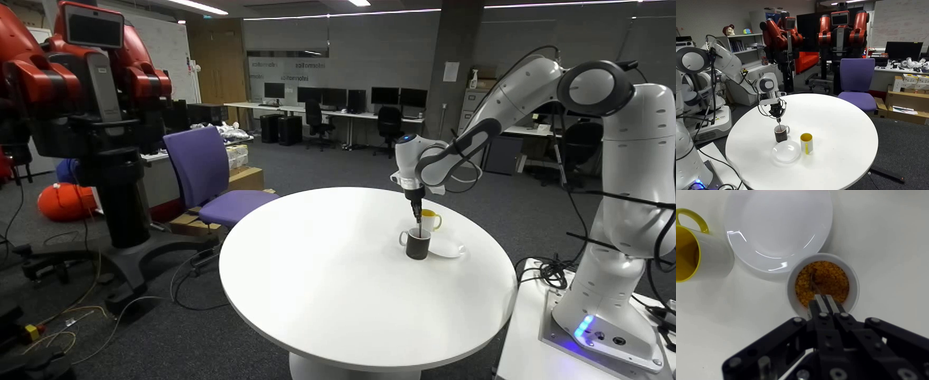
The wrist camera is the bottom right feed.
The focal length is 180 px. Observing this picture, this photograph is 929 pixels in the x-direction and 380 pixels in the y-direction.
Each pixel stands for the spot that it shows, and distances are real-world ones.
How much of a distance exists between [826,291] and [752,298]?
0.553 ft

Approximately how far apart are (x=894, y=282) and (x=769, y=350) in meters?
0.271

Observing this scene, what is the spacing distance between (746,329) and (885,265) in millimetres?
269

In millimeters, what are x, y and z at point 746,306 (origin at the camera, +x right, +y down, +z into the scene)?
(-107, 41, 336)

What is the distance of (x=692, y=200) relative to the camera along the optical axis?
333mm

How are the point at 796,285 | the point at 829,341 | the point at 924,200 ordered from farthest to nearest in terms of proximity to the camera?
1. the point at 924,200
2. the point at 796,285
3. the point at 829,341

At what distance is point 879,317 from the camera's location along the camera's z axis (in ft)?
1.015

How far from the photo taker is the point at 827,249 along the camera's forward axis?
0.310 metres

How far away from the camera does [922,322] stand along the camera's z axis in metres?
0.302

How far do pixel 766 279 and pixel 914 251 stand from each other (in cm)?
24.5

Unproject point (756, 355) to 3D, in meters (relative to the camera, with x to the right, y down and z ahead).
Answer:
(-0.024, 0.036, 0.090)

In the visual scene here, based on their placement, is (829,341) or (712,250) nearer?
(829,341)

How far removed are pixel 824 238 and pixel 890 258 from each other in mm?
110

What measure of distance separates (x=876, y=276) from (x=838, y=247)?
0.077m

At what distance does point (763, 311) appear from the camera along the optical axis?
0.332 m

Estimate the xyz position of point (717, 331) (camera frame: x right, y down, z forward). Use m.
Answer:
(-0.170, 0.093, 0.347)

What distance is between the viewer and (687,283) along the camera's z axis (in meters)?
0.348

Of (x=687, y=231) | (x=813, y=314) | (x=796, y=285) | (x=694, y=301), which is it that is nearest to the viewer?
(x=813, y=314)

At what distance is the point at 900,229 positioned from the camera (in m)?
0.297

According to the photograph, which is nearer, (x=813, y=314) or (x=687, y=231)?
(x=813, y=314)

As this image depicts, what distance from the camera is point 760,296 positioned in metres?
0.331

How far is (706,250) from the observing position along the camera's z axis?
25.2cm

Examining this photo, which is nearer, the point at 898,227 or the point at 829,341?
the point at 829,341
